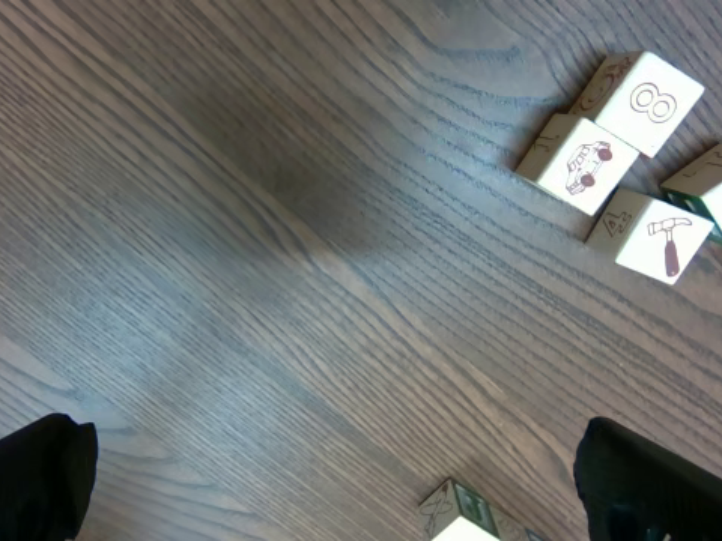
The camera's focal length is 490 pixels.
Distance from the claw tips to the pale cube @ <640, 96> is estimated at 18.6 cm.
The gap between the jaw tips and the hammer cube @ <650, 233> is about 18.8 cm.
